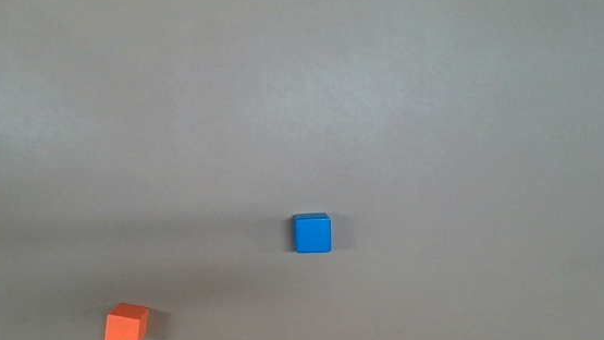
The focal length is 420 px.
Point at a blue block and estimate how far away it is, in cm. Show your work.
Position in the image: (313, 228)
Edges: (312, 214), (312, 252)
Apparent size = 252 - 214 = 38 px
Actual size: about 5.4 cm
Depth = focal length * actual size / apparent size = 420 * 5.4 / 38 = 59.7 cm
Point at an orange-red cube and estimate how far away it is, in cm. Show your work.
Position in the image: (127, 320)
Edges: (107, 322), (145, 329)
Apparent size = sqrt((145 - 107)^2 + (329 - 322)^2) = 39 px
Actual size: about 5.7 cm
Depth = focal length * actual size / apparent size = 420 * 5.7 / 39 = 61.4 cm
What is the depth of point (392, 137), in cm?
61.2
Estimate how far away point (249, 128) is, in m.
0.61
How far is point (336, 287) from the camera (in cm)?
65.7
